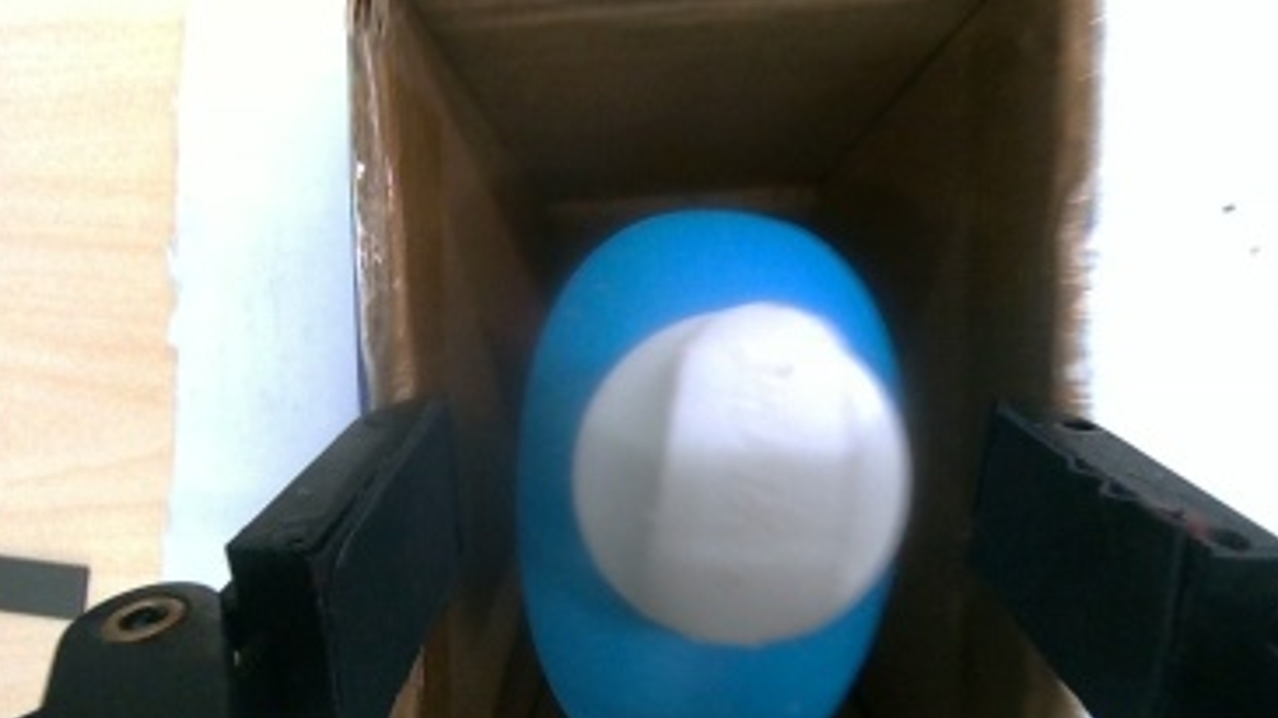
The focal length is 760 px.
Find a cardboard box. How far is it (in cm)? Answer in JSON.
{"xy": [856, 103], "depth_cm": 16.8}
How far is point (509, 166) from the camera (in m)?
0.186
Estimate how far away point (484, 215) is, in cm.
15.9
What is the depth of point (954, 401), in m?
0.138
